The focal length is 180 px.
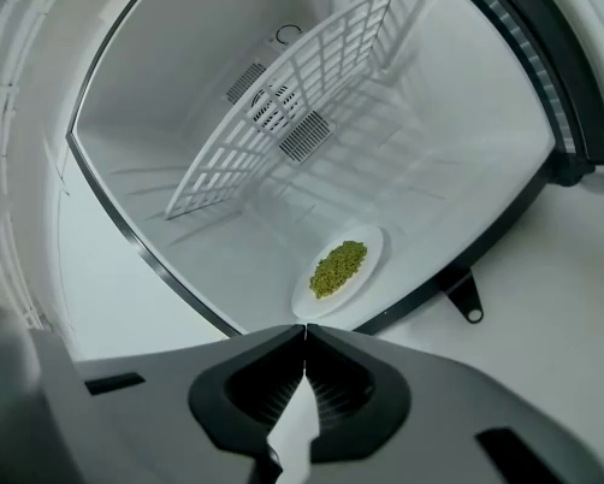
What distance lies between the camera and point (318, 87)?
0.205 meters

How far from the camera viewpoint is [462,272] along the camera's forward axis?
0.126 m

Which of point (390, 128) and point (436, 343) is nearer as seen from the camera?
point (436, 343)

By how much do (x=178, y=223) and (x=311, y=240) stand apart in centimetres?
22.8

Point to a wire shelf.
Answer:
[284, 112]

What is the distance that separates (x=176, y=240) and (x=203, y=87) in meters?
0.294

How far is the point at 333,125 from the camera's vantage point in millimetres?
273

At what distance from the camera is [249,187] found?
32.9 centimetres

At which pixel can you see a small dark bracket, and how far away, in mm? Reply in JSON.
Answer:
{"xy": [467, 297], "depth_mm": 114}

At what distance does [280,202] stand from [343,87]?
0.235 metres

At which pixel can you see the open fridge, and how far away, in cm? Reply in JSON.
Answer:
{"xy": [431, 135], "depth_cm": 24.3}

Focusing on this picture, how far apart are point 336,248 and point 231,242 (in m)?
0.153

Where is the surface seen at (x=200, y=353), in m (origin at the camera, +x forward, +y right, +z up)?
(0.065, -0.043, -0.047)

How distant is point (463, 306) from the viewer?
112 millimetres

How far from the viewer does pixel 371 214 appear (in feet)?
1.041

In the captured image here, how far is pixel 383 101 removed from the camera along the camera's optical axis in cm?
24.4

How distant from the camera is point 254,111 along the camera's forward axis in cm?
15.8

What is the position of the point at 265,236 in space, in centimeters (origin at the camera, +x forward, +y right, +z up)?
(33.0, -6.7, 1.0)

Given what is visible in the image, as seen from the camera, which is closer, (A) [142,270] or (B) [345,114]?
(B) [345,114]

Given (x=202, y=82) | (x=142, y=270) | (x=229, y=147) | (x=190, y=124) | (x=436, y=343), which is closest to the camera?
(x=436, y=343)
